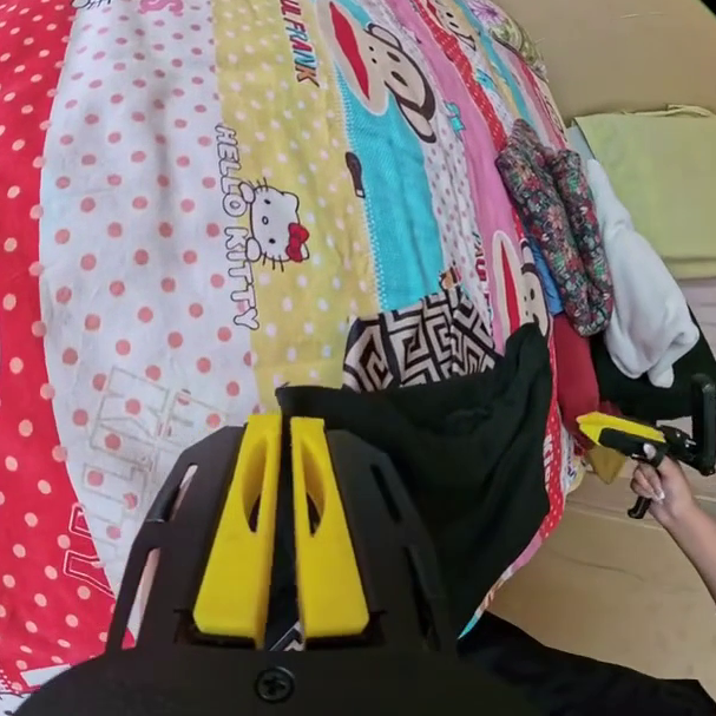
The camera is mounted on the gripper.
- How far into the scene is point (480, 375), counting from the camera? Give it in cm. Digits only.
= 31.2
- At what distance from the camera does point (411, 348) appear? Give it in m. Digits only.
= 0.261
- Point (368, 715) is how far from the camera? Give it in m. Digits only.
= 0.033
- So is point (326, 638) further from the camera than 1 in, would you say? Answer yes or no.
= yes
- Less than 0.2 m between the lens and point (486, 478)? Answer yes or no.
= no
